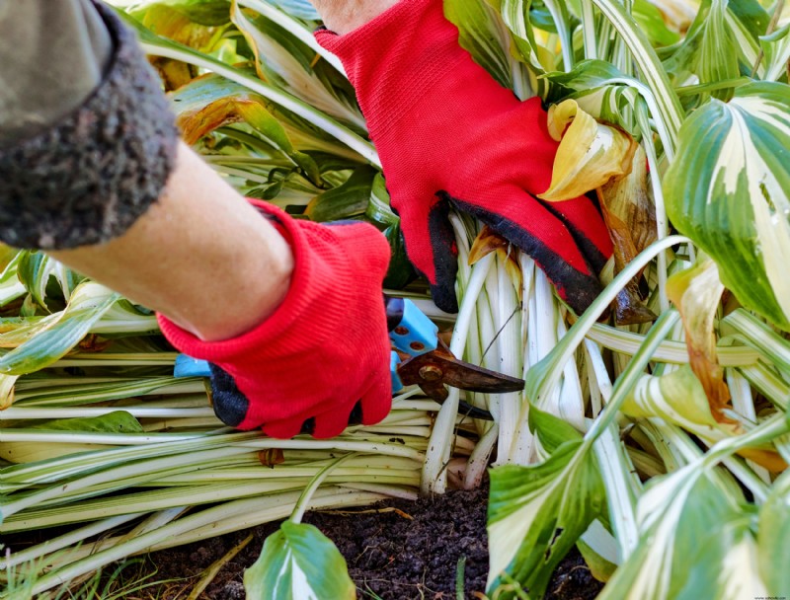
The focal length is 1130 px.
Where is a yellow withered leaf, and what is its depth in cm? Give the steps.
Position in the image: (629, 232)
Endpoints: (631, 323), (637, 145)
Apparent span = √((637 − 631)² + (323 − 145)²) = 178 px
Real span ≈ 10.2 cm
Depth = focal length × real span ÷ apparent span = 1130 × 10.2 ÷ 178 = 64.8 cm
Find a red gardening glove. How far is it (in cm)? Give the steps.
Position in the image: (309, 338)
Endpoints: (254, 427), (370, 226)
Apparent span = √((370 − 254)² + (427 − 226)²) = 232 px
Real span ≈ 11.7 cm
Depth = focal length × real span ÷ apparent span = 1130 × 11.7 ÷ 232 = 57.0 cm
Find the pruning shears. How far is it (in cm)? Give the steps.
Position in the image: (413, 360)
Endpoints: (182, 354), (522, 381)
Apparent span = √((522 − 182)² + (381 − 354)²) = 341 px
Real span ≈ 19.3 cm
Depth = focal length × real span ÷ apparent span = 1130 × 19.3 ÷ 341 = 64.0 cm
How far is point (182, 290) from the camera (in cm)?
49.1
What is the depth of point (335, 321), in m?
0.549
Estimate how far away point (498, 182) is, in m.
0.655
